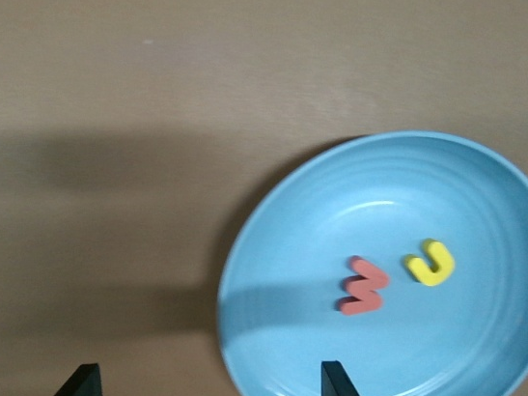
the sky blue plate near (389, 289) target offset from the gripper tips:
4.1 in right, 0.7 in up and 2.5 in forward
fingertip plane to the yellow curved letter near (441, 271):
2.2 in
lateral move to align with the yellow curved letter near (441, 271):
5.2 in right
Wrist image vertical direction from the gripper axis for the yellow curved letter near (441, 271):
up
